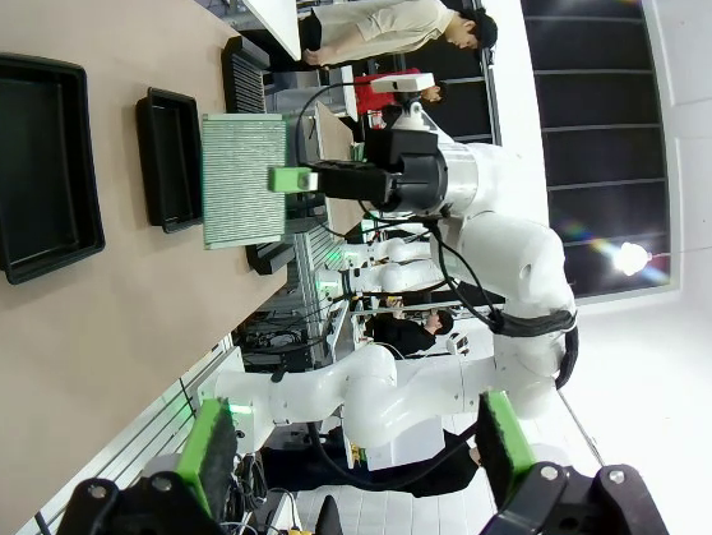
I'm trying to figure out if the surface at <554, 217> or the surface at <711, 243> is closer to the camera. Which?
A. the surface at <554, 217>
B. the surface at <711, 243>
-> B. the surface at <711, 243>
Quick one: depth of the surface at <292, 285>?
A. 2.05 metres
B. 0.82 metres
C. 1.29 metres
D. 3.24 metres
-> A. 2.05 metres
is the surface at <333, 383> nearer to camera compared to the surface at <4, 116>
A. No
B. Yes
-> A. No
I want to know how far the surface at <565, 137> is from the camera.
A. 4.82 metres
B. 2.69 metres
C. 1.50 metres
D. 8.64 metres
-> A. 4.82 metres
Could you estimate how far the surface at <675, 81> is from the camera?
A. 1.92 metres
B. 4.08 metres
C. 2.80 metres
-> B. 4.08 metres
